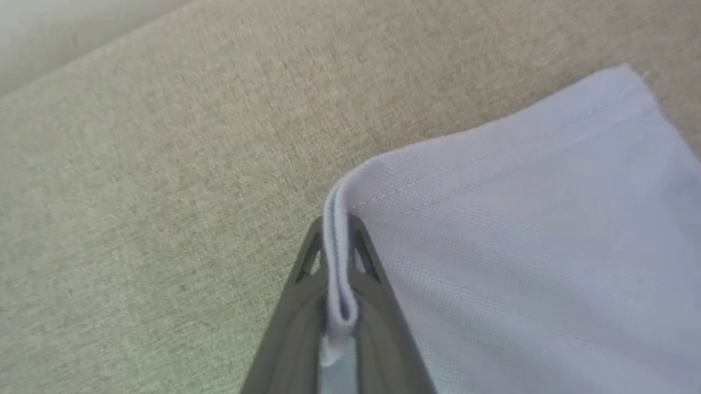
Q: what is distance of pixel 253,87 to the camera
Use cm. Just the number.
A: 14.1
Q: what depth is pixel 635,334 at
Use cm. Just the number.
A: 11.4
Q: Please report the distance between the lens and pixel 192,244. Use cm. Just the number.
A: 13.3
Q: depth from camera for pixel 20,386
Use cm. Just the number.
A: 13.0
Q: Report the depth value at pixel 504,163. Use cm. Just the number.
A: 12.5
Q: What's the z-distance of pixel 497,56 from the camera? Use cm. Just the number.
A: 13.5
